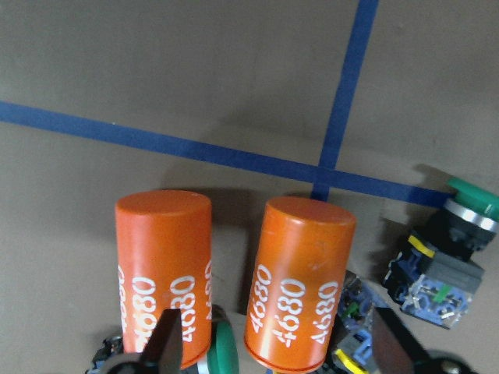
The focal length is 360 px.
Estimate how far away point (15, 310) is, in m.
0.209
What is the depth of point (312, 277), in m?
0.168
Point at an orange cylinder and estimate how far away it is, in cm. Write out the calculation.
Pixel: (307, 234)
Opposite edges: (252, 277), (339, 294)
Size in the image = sqrt((339 - 252)**2 + (294 - 277)**2) = 89 px
Physical size ~ 4.4 cm
Distance from the camera = focal length * physical size / size in the image = 360 * 4.4 / 89 = 17.8 cm
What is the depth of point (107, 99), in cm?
18.6
